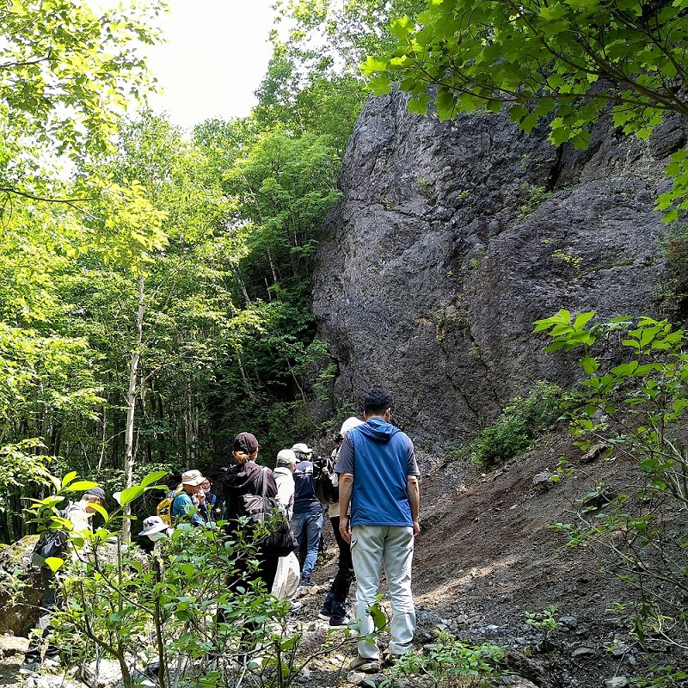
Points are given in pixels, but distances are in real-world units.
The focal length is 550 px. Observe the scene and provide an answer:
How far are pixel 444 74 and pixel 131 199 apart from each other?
5.53 m

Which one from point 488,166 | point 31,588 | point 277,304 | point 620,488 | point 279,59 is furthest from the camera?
point 279,59

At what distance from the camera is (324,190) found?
17969 millimetres

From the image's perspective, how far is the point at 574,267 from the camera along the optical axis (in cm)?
1095

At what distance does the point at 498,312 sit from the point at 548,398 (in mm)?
2671

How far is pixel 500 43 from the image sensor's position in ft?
7.23

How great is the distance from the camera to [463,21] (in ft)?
6.93

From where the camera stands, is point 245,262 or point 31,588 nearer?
point 31,588

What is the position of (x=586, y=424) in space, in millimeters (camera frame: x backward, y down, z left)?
(-3012, 442, -1332)

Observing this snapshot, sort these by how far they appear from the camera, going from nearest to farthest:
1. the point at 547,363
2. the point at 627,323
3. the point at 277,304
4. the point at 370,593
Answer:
1. the point at 627,323
2. the point at 370,593
3. the point at 547,363
4. the point at 277,304

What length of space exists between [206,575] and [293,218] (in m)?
16.8

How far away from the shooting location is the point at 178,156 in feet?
54.3

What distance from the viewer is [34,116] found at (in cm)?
589

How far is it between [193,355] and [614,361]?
38.6 ft

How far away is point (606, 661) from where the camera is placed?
3.49m

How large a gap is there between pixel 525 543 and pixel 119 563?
5304 mm

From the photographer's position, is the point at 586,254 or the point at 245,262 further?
the point at 245,262

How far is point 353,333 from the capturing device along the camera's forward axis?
14.8 m

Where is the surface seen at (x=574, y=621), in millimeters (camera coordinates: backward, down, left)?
(-4031, 2042, -1700)

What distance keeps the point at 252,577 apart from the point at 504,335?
7.93 metres

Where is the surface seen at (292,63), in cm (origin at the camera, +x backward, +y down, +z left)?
(-2470, -1267, 231)

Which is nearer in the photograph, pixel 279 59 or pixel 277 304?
pixel 277 304

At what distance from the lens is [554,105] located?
7.40 ft
